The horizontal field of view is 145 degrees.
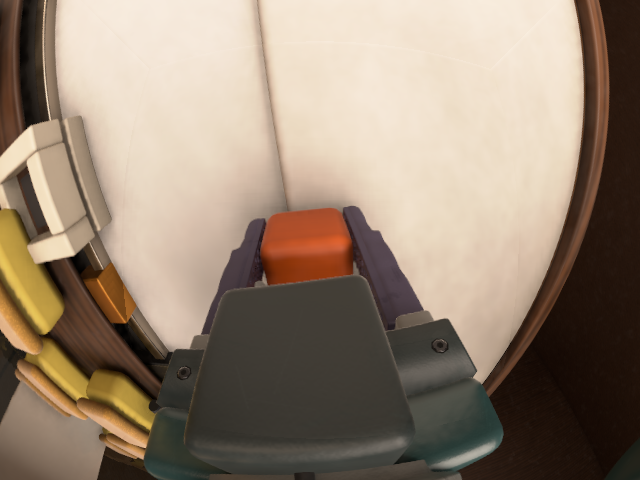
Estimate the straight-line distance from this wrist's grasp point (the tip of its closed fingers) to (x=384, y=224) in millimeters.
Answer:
58

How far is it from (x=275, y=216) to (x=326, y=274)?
0.051 meters

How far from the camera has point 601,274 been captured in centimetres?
108.2

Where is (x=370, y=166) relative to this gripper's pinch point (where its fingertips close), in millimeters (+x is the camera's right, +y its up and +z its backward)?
(43, 37, 10)

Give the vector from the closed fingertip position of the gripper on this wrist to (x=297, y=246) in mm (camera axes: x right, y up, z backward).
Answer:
(-1, -14, 42)

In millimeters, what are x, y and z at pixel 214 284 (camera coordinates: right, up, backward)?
(-96, -40, -214)

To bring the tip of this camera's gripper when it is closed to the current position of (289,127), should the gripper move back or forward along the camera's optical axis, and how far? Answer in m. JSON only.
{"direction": "back", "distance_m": 0.026}

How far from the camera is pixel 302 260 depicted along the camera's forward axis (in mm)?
127

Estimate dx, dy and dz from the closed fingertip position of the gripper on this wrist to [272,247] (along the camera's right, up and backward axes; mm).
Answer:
(-14, -15, 42)

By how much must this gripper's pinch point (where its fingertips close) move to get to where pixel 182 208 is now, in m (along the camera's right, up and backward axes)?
(-0.097, 0.013, -0.008)

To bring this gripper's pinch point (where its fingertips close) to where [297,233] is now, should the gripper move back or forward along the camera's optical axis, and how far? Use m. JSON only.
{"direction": "back", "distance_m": 0.035}

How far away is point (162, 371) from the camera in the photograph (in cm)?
24.9

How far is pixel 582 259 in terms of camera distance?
51.10 inches

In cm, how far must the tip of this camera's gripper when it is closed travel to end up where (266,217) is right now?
3.6

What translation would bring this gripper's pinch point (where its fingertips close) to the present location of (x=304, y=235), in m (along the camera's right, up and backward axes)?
(0.002, -0.009, 0.038)

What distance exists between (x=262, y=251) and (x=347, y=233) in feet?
0.150

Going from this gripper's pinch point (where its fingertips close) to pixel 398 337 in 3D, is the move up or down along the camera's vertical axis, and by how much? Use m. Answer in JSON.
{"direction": "down", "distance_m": 0.036}

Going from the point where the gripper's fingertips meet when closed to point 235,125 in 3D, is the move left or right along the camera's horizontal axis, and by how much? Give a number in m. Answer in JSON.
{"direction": "left", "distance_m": 0.047}

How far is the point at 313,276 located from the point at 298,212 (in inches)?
1.78

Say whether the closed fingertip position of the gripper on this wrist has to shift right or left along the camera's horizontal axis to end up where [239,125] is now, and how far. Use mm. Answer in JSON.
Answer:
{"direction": "left", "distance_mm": 44}
